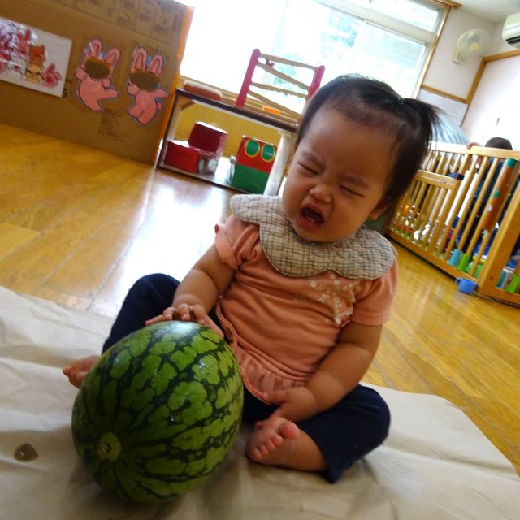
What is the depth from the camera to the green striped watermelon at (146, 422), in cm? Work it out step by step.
Opposite edges: (159, 322), (158, 501)
Physical size parallel to the image plane ≈ 19.1 cm
Apparent size = sqrt((159 - 158)^2 + (501 - 322)^2) = 179 px
Focal length ≈ 500 px
Depth = focal length * physical size / apparent size = 500 * 19.1 / 179 = 53.4 cm
